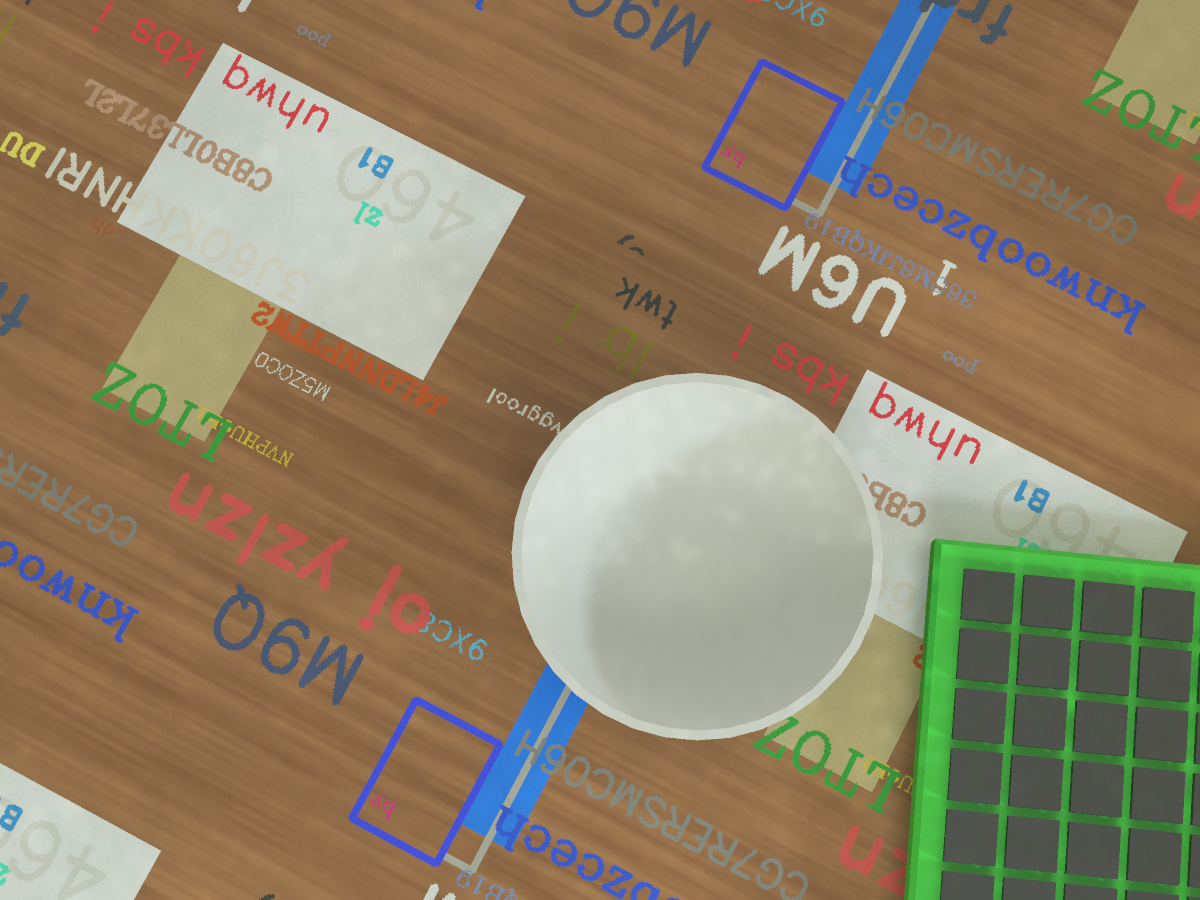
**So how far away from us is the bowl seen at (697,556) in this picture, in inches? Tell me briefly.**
Estimated at 29.7 inches.

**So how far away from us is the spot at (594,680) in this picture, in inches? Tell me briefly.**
Estimated at 28.6 inches.

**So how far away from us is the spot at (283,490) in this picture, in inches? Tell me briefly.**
Estimated at 30.0 inches.

